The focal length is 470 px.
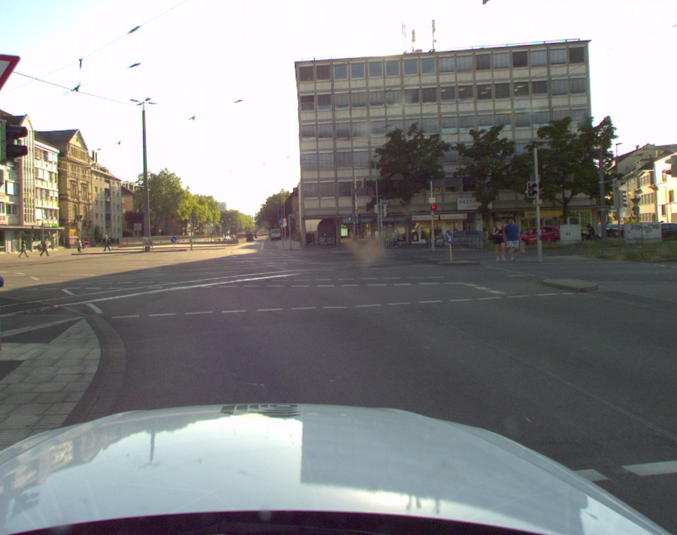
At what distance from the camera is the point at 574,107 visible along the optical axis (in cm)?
5058

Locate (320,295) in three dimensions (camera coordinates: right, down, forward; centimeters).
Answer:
(-51, 66, 1144)

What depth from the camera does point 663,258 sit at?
66.3 feet

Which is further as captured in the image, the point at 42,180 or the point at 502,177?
the point at 42,180

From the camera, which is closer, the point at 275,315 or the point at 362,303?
the point at 275,315

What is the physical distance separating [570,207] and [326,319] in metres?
43.6

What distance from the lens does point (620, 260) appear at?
2009cm

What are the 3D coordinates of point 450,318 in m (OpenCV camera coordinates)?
(1.84, 0.83, 8.69)

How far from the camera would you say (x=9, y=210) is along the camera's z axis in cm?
5766

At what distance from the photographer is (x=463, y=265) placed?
19.2 metres

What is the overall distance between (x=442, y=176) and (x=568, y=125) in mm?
11788

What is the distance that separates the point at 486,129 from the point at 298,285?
3763 centimetres

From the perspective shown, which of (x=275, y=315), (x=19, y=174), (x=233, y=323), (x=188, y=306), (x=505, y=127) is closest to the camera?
(x=233, y=323)

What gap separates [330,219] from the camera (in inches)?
2137

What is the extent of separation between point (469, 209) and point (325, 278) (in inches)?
1443

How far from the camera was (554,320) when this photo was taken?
28.1 ft

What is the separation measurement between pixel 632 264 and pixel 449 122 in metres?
34.5

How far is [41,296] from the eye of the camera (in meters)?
11.3

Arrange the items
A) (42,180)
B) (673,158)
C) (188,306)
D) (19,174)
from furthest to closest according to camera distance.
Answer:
1. (42,180)
2. (19,174)
3. (673,158)
4. (188,306)

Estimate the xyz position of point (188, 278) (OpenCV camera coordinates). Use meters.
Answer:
(-5.21, 0.41, 15.71)

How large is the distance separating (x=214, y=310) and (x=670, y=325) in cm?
735

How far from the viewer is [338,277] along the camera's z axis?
1578 cm

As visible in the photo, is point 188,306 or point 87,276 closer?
point 188,306
